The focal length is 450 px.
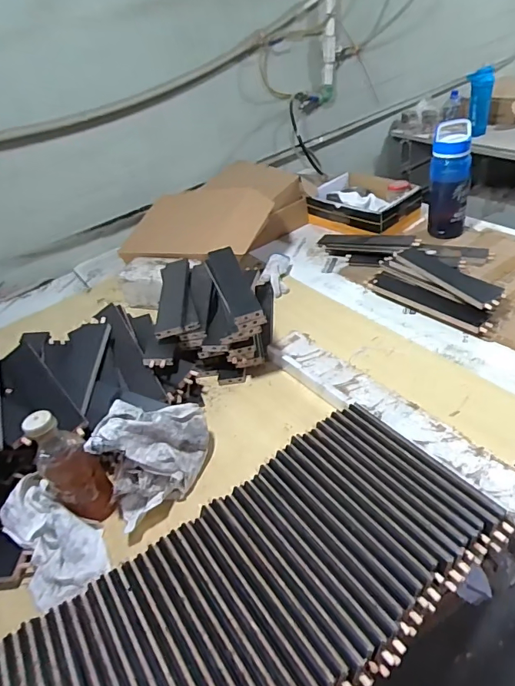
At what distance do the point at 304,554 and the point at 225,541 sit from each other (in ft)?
0.365

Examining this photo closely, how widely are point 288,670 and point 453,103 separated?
2.212 metres

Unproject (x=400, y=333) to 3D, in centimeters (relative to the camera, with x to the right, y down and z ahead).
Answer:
(31.7, -2.0, 97.7)

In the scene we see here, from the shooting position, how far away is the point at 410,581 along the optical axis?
0.515 meters

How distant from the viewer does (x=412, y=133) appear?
2.030 meters

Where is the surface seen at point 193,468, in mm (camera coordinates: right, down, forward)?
(-103, 209, 755)

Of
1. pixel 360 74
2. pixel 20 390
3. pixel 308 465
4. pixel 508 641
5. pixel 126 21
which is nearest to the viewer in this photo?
pixel 308 465

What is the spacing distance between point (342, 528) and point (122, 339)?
54.7 cm

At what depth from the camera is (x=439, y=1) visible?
1972 millimetres

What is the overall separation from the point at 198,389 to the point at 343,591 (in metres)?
0.501

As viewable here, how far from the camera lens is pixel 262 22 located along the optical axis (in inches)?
64.02

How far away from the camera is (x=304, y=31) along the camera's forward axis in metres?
1.630

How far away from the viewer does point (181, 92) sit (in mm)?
1690

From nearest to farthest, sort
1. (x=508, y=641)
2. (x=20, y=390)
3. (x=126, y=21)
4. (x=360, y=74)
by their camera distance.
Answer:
(x=20, y=390) → (x=508, y=641) → (x=126, y=21) → (x=360, y=74)

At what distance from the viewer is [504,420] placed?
732mm

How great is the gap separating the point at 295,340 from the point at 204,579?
504mm

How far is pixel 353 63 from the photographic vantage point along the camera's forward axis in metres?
1.770

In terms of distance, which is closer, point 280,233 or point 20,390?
point 20,390

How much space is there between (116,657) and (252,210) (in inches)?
44.51

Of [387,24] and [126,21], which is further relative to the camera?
[387,24]

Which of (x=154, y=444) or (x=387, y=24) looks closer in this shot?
(x=154, y=444)

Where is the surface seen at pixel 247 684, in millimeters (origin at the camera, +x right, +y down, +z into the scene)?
(-10, 373, 479)

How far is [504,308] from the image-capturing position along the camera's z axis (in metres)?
0.961
